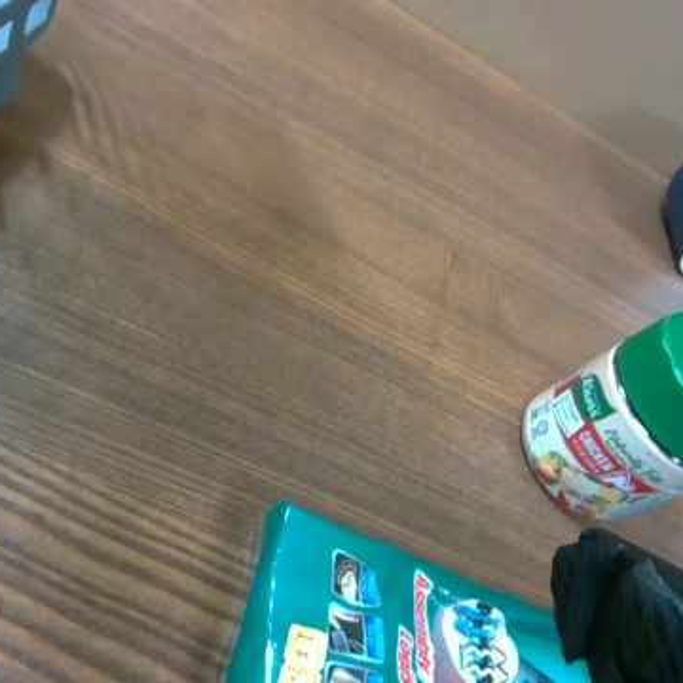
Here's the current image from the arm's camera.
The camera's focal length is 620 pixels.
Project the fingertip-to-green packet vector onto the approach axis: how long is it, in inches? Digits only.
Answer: 2.6
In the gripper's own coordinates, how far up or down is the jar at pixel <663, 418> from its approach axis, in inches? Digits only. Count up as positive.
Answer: -2.2
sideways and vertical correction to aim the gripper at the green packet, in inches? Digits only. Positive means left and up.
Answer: (-1.1, -3.6)
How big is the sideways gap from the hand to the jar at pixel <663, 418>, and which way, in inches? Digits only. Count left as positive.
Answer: -5.8
